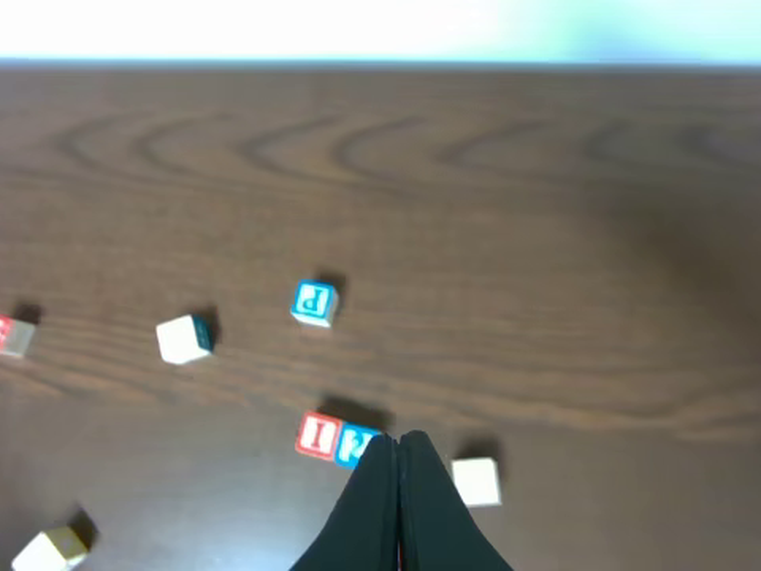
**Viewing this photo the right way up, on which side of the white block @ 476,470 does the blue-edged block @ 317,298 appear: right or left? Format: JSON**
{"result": "left"}

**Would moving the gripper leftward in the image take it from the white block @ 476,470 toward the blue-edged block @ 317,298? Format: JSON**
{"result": "yes"}

